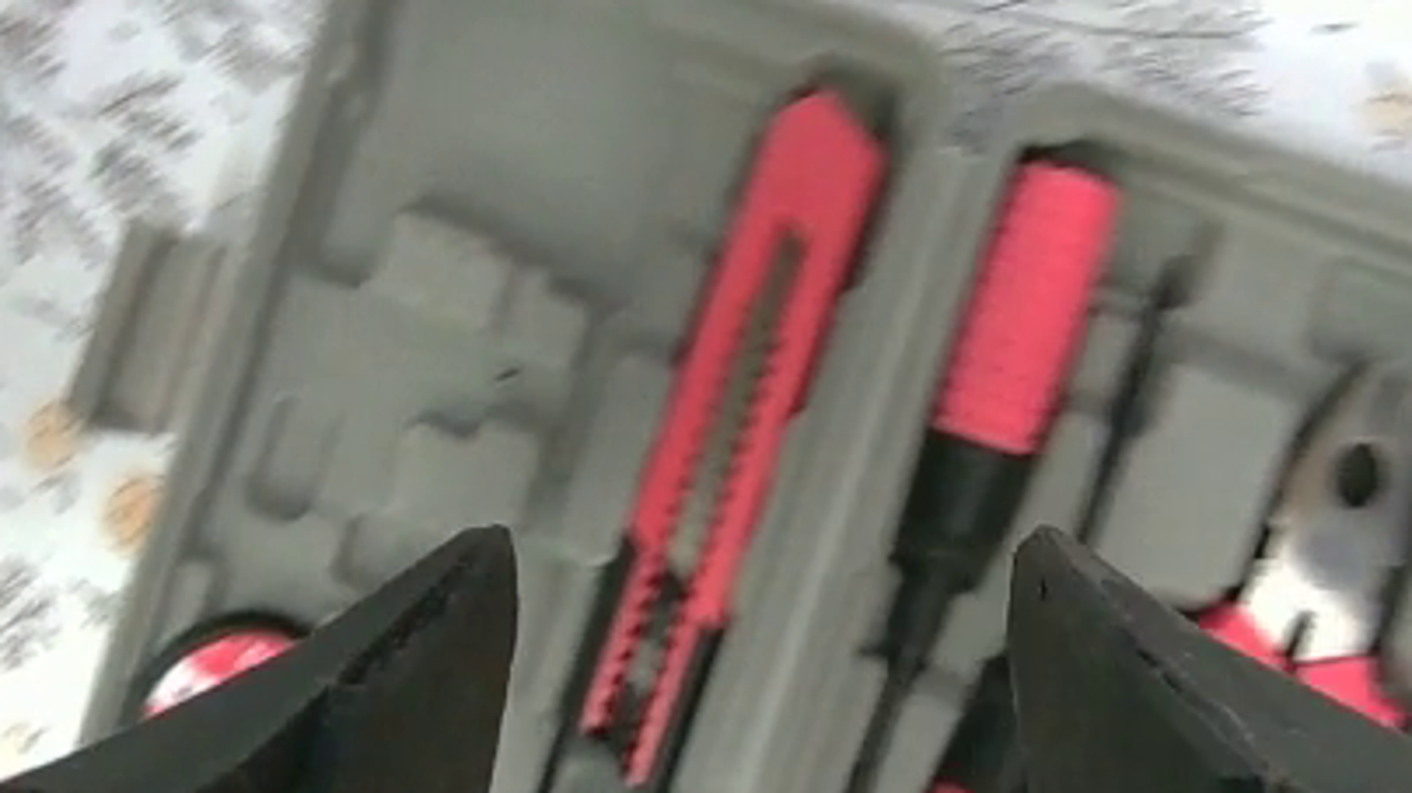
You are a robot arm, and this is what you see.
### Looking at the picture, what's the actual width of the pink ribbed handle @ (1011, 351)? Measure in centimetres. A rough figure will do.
I'd put it at 2 cm.

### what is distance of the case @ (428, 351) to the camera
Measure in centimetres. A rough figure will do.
27 cm from the camera.

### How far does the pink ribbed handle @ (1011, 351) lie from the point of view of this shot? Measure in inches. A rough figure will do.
That's 10 in.

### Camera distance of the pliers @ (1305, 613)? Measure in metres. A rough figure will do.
0.25 m from the camera.

